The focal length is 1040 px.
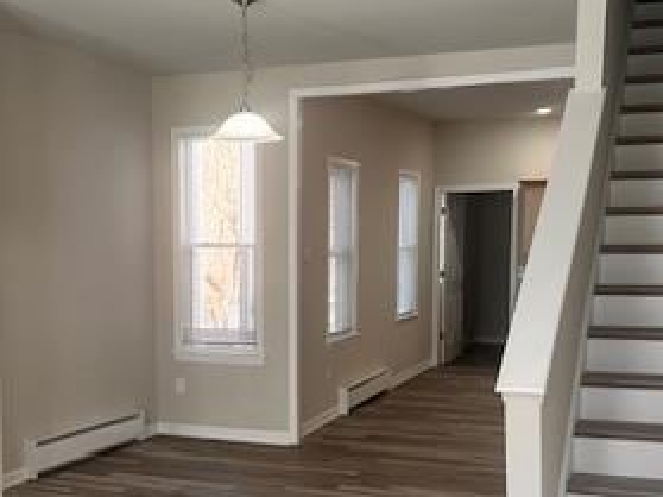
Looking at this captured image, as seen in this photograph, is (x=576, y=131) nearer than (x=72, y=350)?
Yes

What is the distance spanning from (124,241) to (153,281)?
0.50m

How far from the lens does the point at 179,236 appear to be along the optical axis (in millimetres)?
7323

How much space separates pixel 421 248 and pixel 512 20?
5.20 meters

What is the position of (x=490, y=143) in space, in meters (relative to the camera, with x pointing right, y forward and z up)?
(1.57, 10.78, 1.02)

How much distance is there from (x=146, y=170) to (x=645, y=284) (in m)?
3.70

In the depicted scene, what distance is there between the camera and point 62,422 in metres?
6.24

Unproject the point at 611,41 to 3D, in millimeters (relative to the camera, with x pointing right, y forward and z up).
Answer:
(1299, 5164, 954)

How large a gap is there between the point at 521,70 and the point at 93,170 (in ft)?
8.83

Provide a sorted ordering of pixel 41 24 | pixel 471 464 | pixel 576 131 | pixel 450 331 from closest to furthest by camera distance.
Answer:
1. pixel 576 131
2. pixel 41 24
3. pixel 471 464
4. pixel 450 331

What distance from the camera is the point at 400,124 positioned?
9726mm

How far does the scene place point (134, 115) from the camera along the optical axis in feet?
23.3

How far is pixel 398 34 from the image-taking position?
5961 millimetres

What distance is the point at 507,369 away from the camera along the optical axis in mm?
3325

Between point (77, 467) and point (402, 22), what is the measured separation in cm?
320

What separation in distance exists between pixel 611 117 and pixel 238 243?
2877 mm

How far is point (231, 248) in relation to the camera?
7.30m

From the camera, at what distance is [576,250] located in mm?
3872

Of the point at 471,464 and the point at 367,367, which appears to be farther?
the point at 367,367

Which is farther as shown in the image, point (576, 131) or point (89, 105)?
point (89, 105)

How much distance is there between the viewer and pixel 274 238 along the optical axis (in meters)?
7.16

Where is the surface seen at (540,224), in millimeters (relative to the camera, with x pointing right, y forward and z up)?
(748, 3882, 78)

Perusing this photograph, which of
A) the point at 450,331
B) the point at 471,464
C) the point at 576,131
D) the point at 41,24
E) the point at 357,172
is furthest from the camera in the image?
the point at 450,331
